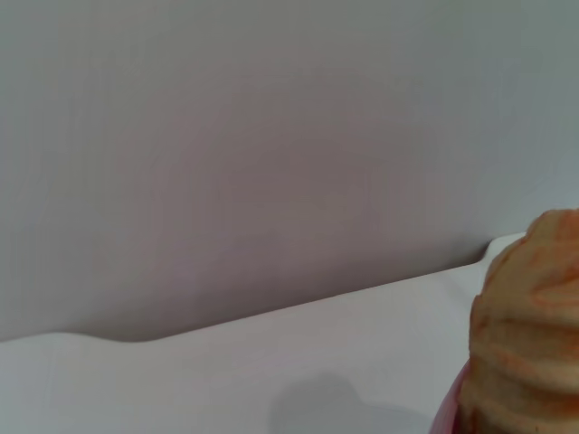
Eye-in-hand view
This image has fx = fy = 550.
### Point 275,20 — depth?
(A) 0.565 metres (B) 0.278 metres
(B) 0.278 metres

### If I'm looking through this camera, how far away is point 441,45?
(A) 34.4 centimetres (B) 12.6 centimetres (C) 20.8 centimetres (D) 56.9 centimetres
(A) 34.4 centimetres

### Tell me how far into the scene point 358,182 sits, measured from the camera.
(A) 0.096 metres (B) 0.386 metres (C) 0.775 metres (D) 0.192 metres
(B) 0.386 metres

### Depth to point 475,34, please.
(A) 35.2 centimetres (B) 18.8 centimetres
(A) 35.2 centimetres

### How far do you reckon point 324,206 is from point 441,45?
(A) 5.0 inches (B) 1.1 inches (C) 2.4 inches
(A) 5.0 inches

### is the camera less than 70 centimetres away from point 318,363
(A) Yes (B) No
(A) Yes

